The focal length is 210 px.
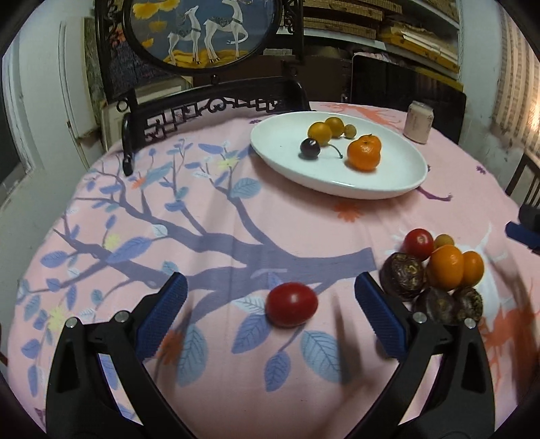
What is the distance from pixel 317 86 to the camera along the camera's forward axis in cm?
94.6

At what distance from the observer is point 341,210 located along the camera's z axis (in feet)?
0.668

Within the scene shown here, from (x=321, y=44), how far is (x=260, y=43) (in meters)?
0.897

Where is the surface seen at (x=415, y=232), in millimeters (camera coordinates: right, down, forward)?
(126, 16, 147)

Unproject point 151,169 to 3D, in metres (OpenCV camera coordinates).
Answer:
(-0.182, -0.069, 0.276)

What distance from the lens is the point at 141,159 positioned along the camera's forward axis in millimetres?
305

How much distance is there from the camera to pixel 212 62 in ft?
0.966

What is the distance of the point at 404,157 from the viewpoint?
0.266 metres

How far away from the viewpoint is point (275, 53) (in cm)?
87.8

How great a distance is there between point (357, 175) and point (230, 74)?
3.283 ft

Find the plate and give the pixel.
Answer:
[398, 182]

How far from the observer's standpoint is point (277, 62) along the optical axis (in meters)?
0.878

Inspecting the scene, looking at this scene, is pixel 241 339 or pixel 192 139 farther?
pixel 192 139

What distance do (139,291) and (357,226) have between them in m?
0.205

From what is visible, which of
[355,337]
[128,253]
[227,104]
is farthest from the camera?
[227,104]

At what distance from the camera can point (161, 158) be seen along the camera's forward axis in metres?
0.295

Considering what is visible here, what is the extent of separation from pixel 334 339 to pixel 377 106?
1211 mm

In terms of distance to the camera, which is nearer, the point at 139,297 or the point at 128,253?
the point at 139,297
